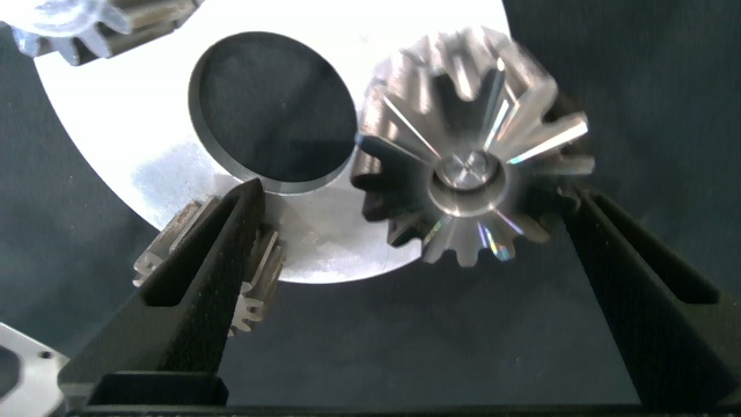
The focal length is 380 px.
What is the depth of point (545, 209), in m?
0.090
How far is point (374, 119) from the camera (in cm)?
8.2
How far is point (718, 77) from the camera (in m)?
0.101
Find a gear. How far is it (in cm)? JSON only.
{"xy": [461, 146], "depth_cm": 8.2}
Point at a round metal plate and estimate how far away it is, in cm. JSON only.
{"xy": [119, 97], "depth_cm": 11.0}
